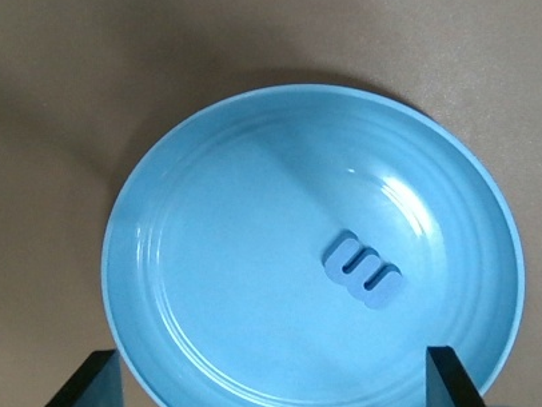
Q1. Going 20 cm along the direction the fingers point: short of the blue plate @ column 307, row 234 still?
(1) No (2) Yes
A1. 1

